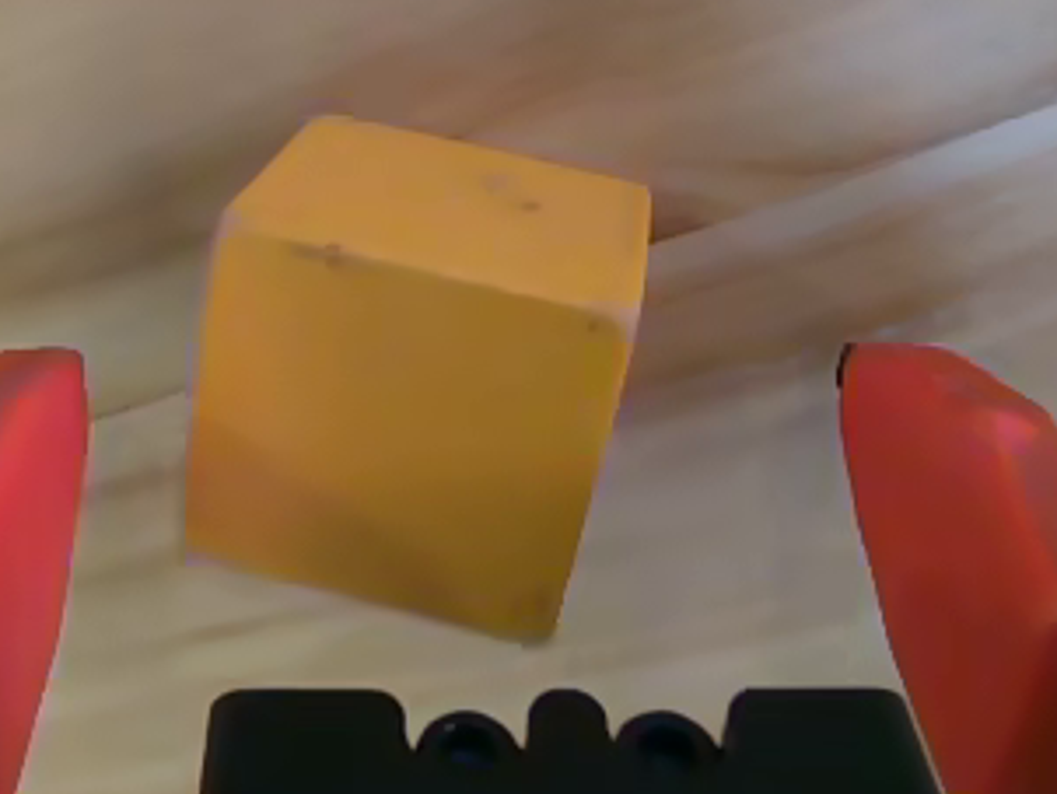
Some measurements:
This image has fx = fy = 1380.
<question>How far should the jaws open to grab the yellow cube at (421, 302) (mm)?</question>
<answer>38</answer>
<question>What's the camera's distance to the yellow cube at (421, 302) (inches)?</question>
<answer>4.8</answer>
